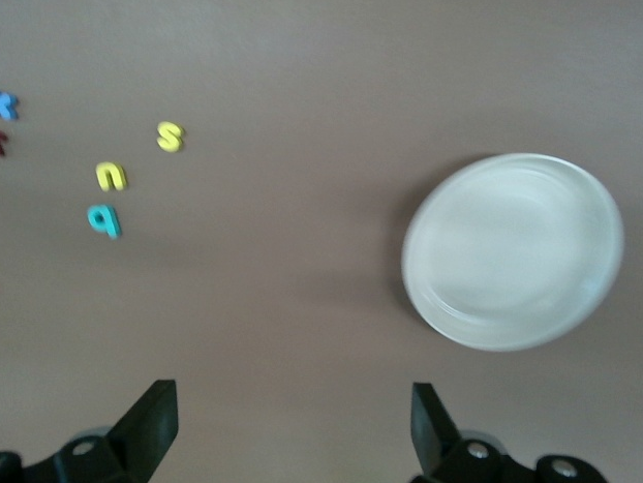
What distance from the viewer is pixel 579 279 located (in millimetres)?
390

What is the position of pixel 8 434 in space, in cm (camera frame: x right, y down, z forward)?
(-40.6, 25.1, 51.5)

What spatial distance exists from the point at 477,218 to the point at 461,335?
0.12 metres

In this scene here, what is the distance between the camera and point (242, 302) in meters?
0.43

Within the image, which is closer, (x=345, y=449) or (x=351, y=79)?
(x=351, y=79)

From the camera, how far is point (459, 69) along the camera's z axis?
0.34 meters

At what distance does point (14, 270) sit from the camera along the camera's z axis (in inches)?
17.13

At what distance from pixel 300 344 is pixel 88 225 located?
0.26 metres

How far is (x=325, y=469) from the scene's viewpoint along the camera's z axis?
504 mm

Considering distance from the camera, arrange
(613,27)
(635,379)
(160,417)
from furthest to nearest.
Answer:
(635,379) → (613,27) → (160,417)

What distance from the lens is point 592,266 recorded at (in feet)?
1.25

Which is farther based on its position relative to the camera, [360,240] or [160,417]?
[360,240]

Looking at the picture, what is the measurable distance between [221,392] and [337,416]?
141 mm

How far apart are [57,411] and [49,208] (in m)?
0.27

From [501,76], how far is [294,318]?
1.008 ft

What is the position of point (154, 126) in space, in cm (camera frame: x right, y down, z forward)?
(-15.7, -10.8, 37.6)

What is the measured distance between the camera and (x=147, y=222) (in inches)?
16.08

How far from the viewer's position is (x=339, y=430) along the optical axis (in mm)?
482

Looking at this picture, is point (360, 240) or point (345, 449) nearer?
point (360, 240)

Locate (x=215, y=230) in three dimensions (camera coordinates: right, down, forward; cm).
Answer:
(-10.8, -1.1, 40.8)

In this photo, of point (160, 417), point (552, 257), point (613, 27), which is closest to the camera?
point (160, 417)

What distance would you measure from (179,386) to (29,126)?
12.50 inches

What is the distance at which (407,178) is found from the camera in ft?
1.24
